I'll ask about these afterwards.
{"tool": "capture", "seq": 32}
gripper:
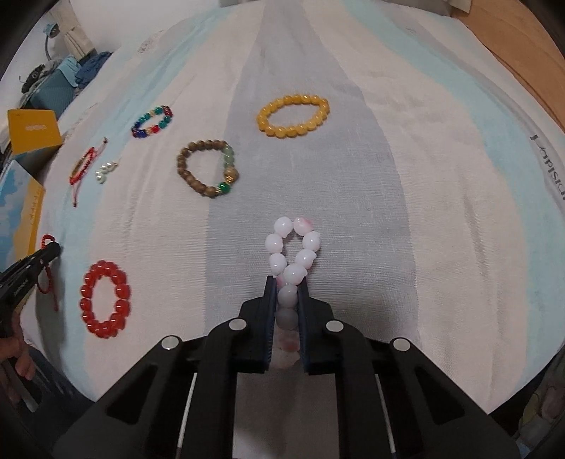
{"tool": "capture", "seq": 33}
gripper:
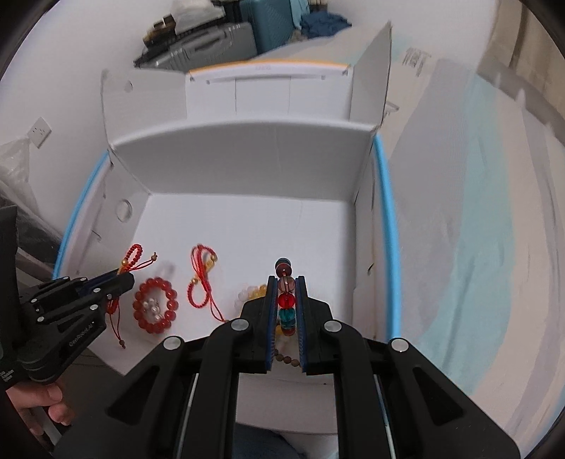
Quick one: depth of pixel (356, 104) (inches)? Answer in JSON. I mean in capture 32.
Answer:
{"estimate_in": 7.7}
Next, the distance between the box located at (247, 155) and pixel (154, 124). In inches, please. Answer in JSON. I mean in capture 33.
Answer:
{"estimate_in": 9.0}
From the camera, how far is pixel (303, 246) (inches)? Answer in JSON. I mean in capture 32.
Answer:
{"estimate_in": 5.4}
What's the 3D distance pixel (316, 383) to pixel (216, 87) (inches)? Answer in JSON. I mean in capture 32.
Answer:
{"estimate_in": 13.1}
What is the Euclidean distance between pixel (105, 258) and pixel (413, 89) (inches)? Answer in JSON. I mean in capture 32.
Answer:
{"estimate_in": 16.0}
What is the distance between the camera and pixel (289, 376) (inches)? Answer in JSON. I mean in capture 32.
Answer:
{"estimate_in": 4.3}
